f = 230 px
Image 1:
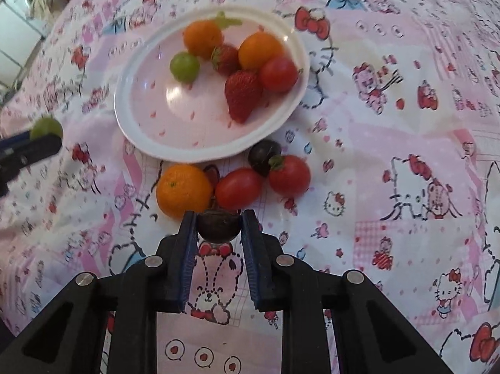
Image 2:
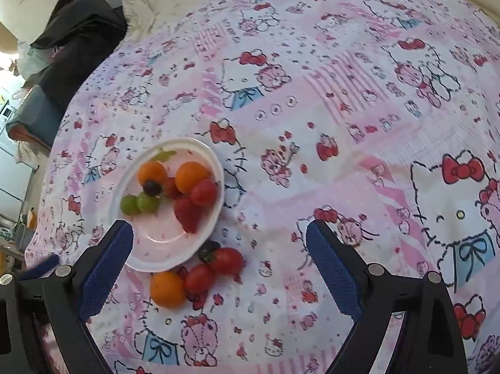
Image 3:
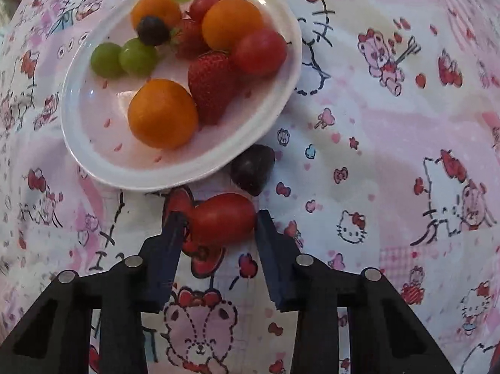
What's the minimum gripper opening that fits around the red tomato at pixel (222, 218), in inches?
~1.3 inches
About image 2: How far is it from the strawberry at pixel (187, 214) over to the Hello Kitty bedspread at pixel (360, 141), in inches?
~8.4 inches
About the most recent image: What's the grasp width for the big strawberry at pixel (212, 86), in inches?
~1.2 inches
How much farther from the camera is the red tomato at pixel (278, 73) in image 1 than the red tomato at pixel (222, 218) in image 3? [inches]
2.3 inches
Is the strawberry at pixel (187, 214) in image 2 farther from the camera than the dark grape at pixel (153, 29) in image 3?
yes
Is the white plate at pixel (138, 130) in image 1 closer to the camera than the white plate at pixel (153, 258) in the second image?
yes
